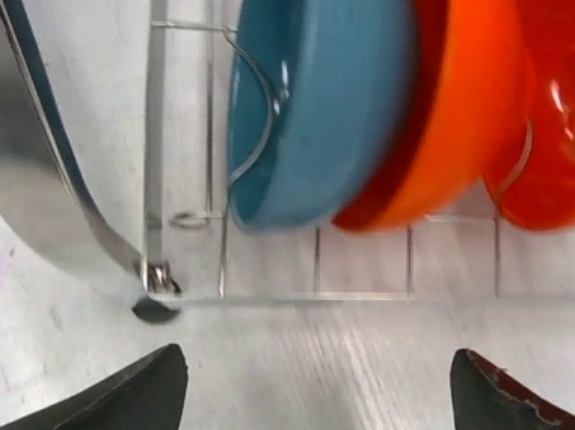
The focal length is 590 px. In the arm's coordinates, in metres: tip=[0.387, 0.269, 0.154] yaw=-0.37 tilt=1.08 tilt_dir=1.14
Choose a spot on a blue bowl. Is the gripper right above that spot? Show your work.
Blue bowl: at (326, 29)
Going straight down, the gripper lands at: (291, 385)
Error right in the image ≈ 0.000 m
Error up in the image ≈ 0.085 m
Image right, in the arm's axes = (cos(yaw), sin(yaw)) = (cos(-0.37), sin(-0.37)) = (0.932, -0.362)
Image up, in the arm's axes = (-sin(yaw), cos(yaw)) = (0.362, 0.932)
Move = error right × image right + error up × image up = 0.000 × (0.932, -0.362) + 0.085 × (0.362, 0.932) = (0.031, 0.079) m
Goal = tip + move = (0.387, 0.269) + (0.031, 0.079) = (0.418, 0.348) m
Distance to move = √(0.031² + 0.079²) = 0.085 m
Lined up (within 0.02 m)? 0.085 ≥ 0.02, so no
